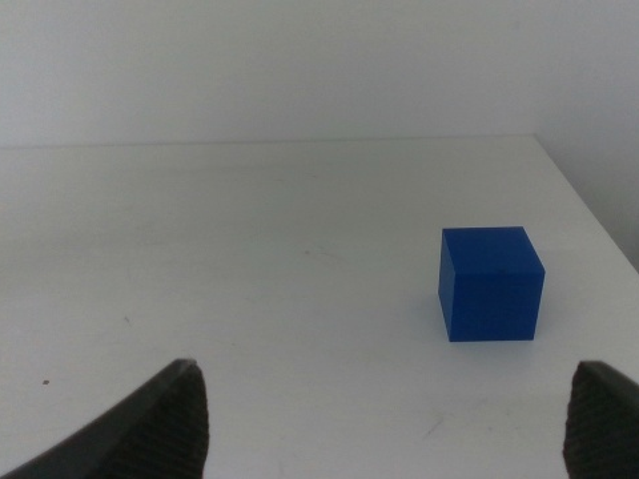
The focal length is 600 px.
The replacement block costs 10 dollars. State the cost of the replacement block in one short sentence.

The replacement block costs 10 dollars.

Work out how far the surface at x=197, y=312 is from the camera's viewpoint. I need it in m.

0.40 m

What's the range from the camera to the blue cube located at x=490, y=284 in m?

0.34 m

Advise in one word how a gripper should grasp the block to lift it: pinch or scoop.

Pinch

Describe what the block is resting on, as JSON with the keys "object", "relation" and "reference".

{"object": "block", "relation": "on", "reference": "white surface"}

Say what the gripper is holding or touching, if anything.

Nothing

